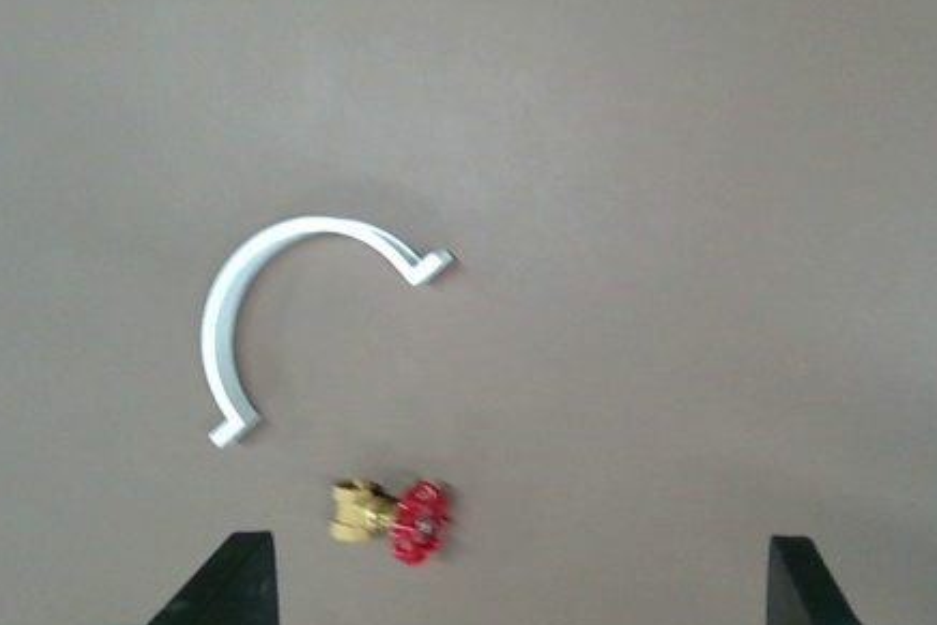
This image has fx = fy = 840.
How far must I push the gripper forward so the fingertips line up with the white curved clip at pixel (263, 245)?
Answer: About 391 mm along the axis.
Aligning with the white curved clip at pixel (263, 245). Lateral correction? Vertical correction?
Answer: Needs 196 mm left and 42 mm up to point at the white curved clip at pixel (263, 245).
